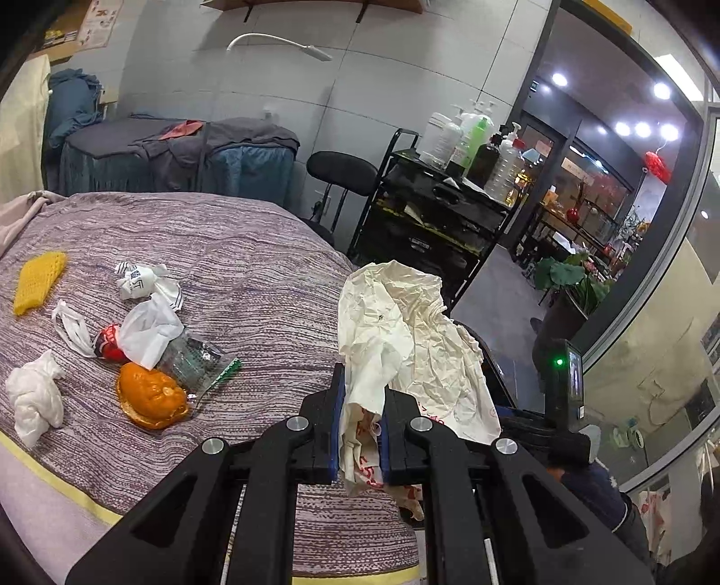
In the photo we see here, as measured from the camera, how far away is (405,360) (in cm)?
11.7

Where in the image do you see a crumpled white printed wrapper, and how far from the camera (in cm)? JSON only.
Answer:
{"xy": [140, 281], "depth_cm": 20.2}

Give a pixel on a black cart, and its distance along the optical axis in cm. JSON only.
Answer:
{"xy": [432, 216], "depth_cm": 65.9}

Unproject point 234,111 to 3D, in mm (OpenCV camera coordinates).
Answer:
(-677, -1017, 1103)

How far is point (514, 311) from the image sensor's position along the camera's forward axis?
2266 mm

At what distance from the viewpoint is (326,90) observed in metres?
0.947

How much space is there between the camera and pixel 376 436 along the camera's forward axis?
89 millimetres

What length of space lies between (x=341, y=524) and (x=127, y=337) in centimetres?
22.6

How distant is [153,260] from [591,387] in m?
1.846

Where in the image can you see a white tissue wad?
(36,398)

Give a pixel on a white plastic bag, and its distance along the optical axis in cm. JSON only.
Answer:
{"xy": [151, 331], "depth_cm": 18.6}

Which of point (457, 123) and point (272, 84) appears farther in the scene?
point (272, 84)

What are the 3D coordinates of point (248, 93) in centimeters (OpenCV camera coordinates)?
(-57.9, -107.0, 103.2)

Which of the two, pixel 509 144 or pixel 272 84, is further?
pixel 272 84

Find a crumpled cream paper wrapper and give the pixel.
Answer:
(405,333)

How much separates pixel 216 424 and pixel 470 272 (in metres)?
0.699

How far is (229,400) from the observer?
19.2cm

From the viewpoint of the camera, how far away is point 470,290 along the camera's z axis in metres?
2.243

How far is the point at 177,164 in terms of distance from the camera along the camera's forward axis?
0.575 m

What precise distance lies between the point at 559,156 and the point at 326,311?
445.1 cm

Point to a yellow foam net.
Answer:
(38, 281)

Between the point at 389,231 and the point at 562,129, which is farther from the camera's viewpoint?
the point at 562,129

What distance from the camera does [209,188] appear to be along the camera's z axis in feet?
2.235
